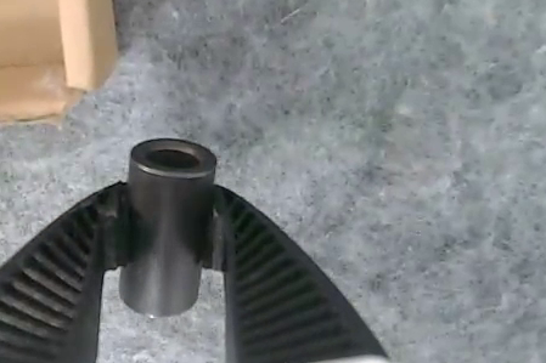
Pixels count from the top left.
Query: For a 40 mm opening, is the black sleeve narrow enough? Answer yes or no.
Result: Yes.
